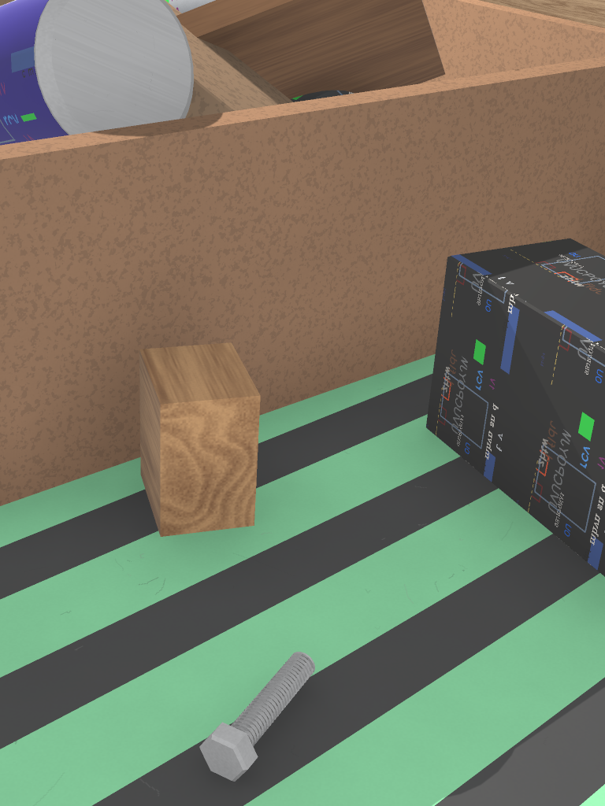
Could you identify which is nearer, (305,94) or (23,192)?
(23,192)

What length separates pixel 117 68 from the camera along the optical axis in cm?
40.7

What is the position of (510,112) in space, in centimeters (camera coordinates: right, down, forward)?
(8.8, -12.4, 48.5)

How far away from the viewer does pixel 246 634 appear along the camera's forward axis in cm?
34.0

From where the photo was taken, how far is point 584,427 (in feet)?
1.22

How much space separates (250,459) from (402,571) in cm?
6.2

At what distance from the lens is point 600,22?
3019 mm

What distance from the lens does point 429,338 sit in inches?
20.12

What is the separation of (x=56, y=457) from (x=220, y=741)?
5.78 inches

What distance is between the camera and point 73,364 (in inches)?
15.25

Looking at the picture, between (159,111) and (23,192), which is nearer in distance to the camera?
(23,192)

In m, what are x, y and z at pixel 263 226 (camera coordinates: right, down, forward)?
(-0.014, -0.065, 0.419)

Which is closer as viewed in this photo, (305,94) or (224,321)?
(224,321)

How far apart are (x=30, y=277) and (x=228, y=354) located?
0.234ft

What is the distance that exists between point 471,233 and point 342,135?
0.10 metres

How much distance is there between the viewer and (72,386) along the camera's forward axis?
0.39 m

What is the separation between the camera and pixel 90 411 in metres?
0.40

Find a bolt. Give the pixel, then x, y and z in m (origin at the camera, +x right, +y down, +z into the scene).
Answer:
[254,720], at (-0.012, 0.082, 0.295)
